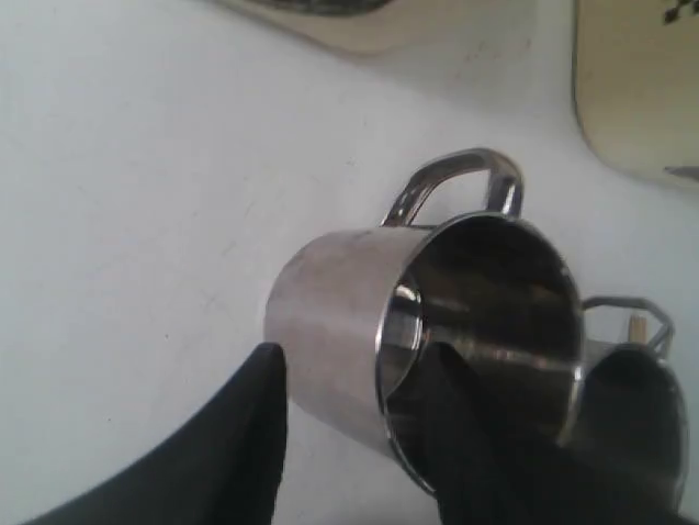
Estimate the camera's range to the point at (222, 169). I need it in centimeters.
20.0 centimeters
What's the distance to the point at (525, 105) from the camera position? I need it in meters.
0.289 meters
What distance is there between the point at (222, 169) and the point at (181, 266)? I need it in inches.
1.5 inches
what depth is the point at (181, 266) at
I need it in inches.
7.5 inches
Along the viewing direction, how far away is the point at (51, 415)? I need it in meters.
0.169 meters
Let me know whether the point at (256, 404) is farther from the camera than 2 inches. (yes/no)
Yes
